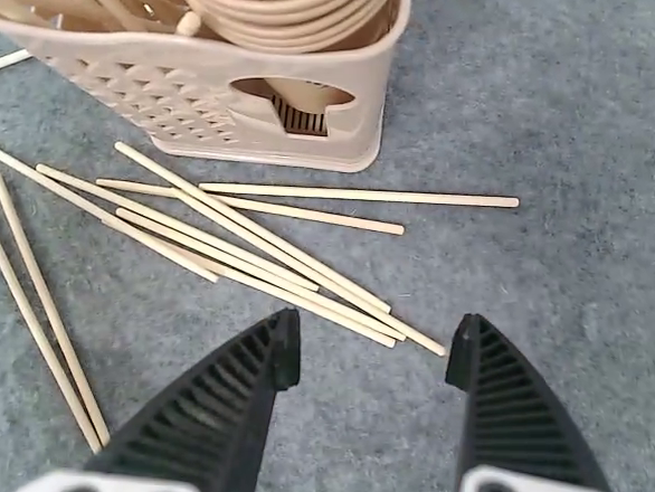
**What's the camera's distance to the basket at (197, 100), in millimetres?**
221 millimetres

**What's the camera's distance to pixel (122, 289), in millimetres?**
313 millimetres

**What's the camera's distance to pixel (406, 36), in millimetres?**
321 millimetres

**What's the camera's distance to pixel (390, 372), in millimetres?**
301 millimetres

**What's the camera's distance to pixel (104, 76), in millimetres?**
205 millimetres

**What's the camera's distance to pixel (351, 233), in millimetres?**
310 millimetres

